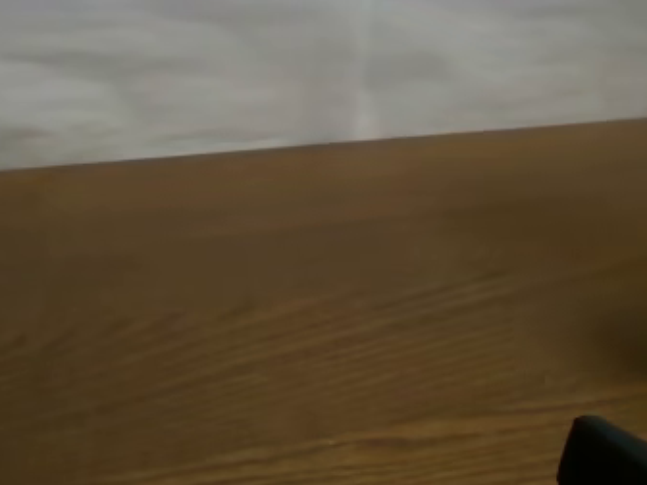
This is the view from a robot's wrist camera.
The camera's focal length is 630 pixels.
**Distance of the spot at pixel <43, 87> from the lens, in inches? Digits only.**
22.0

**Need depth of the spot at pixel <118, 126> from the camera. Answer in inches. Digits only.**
23.7

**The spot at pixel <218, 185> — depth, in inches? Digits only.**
22.8

